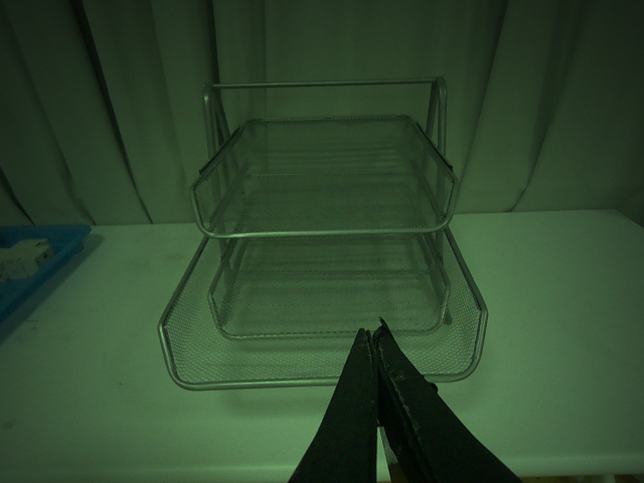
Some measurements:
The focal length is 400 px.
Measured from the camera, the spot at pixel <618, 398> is 390 mm away.
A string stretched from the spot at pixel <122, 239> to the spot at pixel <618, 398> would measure 727 mm.
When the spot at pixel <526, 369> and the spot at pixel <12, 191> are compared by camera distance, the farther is the spot at pixel <12, 191>.
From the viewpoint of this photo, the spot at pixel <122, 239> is 695 mm away.
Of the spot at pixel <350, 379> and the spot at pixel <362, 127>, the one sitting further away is the spot at pixel <362, 127>.
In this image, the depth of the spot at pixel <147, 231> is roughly 717 mm.
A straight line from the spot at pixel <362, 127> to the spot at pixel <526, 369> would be 412 mm long.
